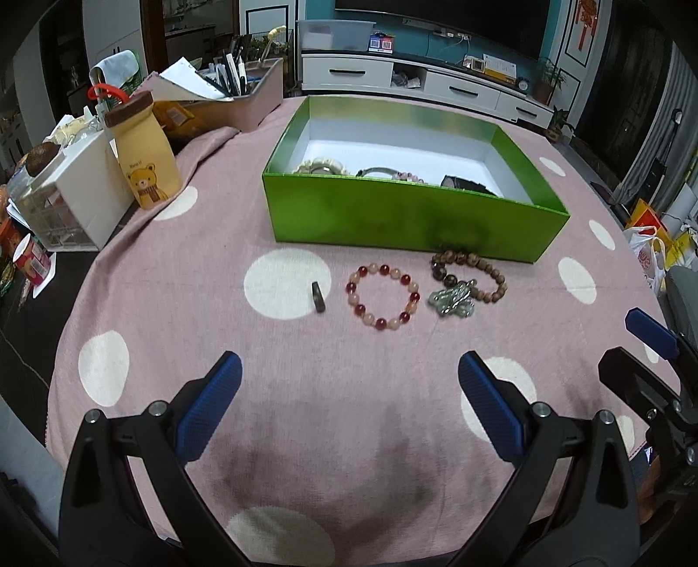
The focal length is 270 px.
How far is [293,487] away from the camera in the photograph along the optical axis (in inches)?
4.93

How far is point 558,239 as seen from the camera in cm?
27.6

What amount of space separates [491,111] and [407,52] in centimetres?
79.3

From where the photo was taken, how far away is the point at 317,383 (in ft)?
0.552

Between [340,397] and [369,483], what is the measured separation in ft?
0.207

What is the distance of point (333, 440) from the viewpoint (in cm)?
14.6

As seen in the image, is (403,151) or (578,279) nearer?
(578,279)

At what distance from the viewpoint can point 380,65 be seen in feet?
4.416

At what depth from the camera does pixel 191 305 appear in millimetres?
193

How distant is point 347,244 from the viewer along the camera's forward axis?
0.786ft

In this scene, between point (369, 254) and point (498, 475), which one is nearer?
point (498, 475)

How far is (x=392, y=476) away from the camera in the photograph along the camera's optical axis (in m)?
0.133

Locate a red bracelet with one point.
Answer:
[383, 298]

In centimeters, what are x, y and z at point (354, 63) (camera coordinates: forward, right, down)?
(132.8, 3.4, -138.0)

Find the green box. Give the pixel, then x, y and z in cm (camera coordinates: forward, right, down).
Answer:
[410, 217], at (20.6, 4.8, -4.7)

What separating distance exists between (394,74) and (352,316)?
1.930 metres

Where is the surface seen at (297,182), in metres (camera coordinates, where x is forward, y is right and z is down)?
(0.182, -0.037, -0.068)

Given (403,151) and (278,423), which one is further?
(403,151)

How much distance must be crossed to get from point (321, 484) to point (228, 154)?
0.396 metres
